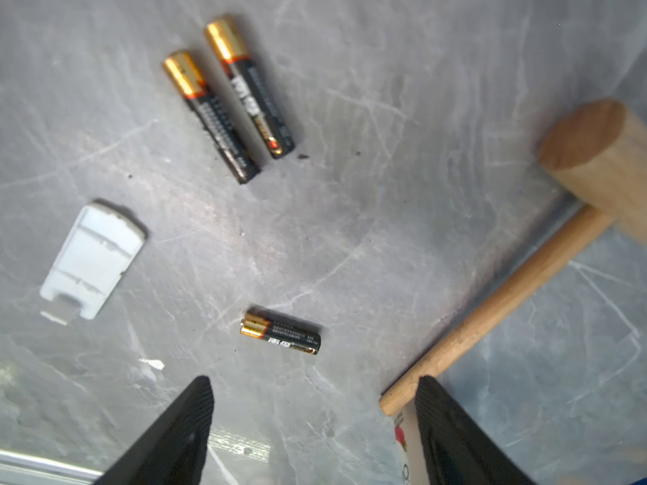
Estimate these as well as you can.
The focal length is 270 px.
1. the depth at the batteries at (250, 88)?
8.8 cm or so.
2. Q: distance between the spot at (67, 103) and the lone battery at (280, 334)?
It comes to 12.5 cm.
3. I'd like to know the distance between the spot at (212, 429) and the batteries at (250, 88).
Somewhere around 20.4 cm.
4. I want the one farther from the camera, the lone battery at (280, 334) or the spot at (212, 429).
Farther: the spot at (212, 429)
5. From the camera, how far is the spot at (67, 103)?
Maybe 9.4 cm.
